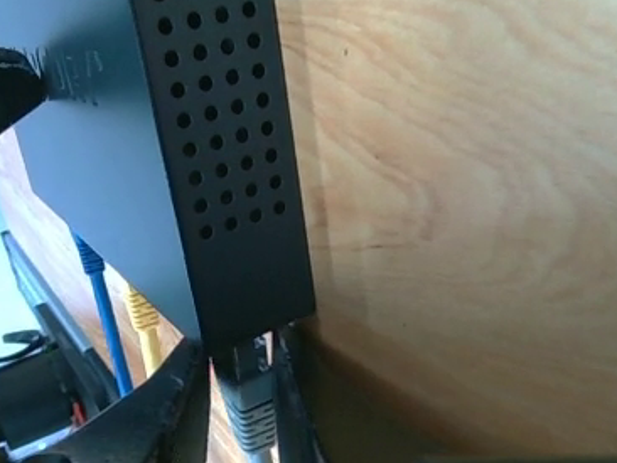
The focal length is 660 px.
Operator: Can you tell if the spot at (196, 327) is closer to the camera than the spot at (69, 113)?
[A] No
[B] Yes
Robot: [B] Yes
Operator: Check whether the distance from the camera to the spot at (204, 394) is below 2 in.
[A] No
[B] Yes
Robot: [A] No
Operator: Please estimate how far the spot at (375, 345) lies from the spot at (135, 39).
[A] 4.3 in
[B] 2.6 in
Robot: [B] 2.6 in
